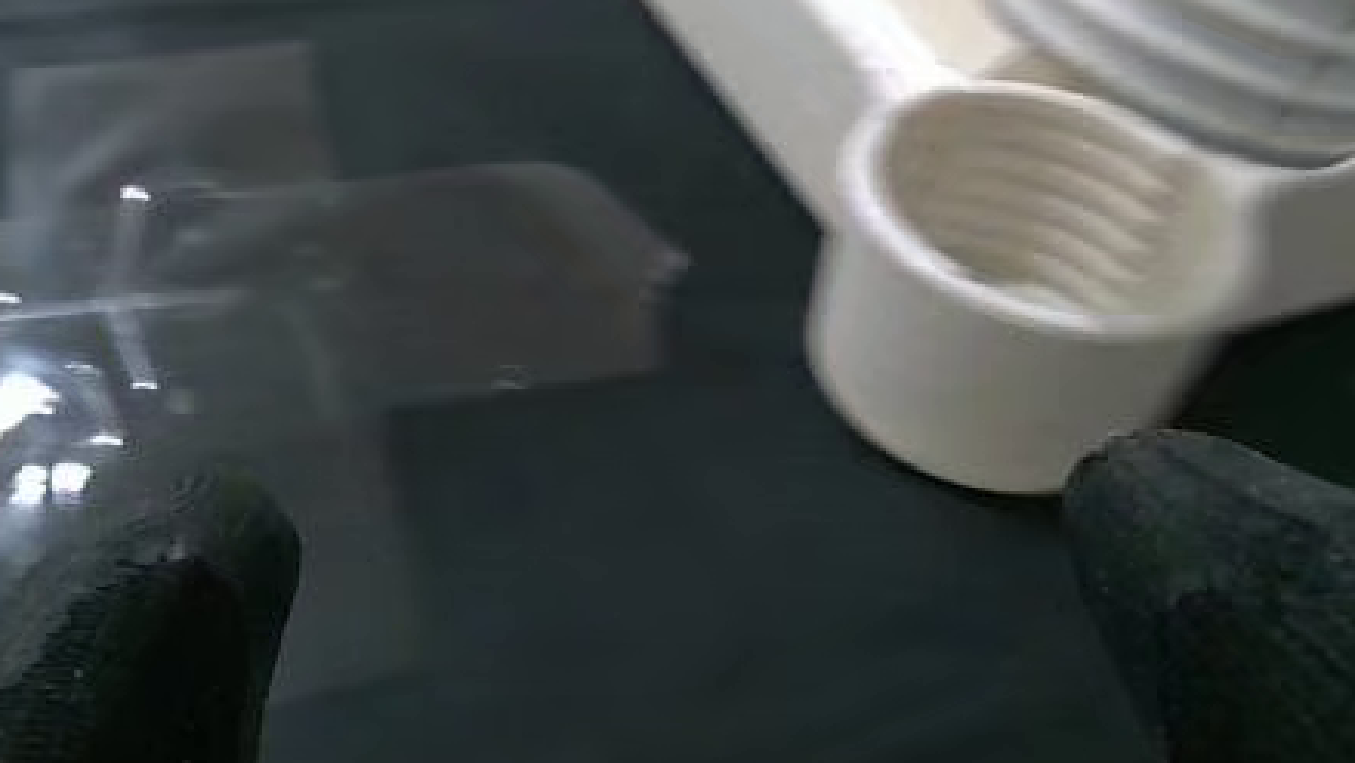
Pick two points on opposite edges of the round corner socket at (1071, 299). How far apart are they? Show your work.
Real size: about 5.1 cm
Edges: (825, 249), (1224, 331)
Size in the image = sqrt((1224 - 825)^2 + (331 - 249)^2) = 407 px
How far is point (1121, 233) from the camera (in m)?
0.166
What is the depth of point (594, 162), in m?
0.219
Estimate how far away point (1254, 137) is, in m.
0.143
